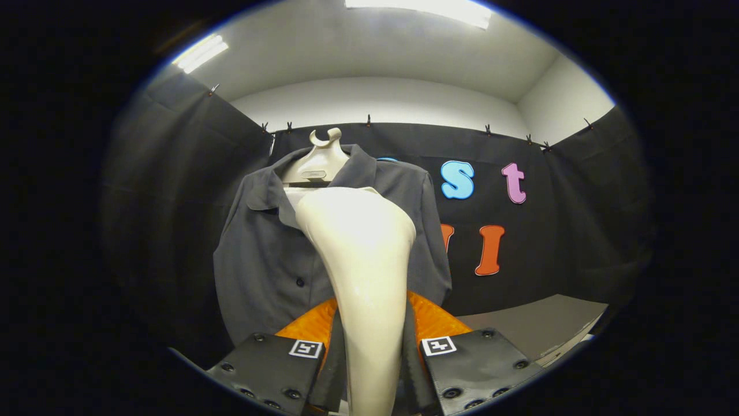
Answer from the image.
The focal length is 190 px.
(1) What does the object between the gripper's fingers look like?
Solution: It is a smooth, cream-coloured object with a long handle and a wider, rounded head.
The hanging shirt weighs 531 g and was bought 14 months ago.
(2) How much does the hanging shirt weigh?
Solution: The hanging shirt weighs 531 g.
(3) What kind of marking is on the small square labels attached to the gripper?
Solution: They carry black-and-white square patterns that look like fiducial markers.
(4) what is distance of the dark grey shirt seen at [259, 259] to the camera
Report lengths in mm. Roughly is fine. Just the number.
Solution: 283
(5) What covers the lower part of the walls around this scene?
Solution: Dark fabric curtains or sheets hang around the walls.
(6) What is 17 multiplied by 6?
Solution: 102
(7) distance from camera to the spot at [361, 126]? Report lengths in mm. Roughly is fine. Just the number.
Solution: 1170
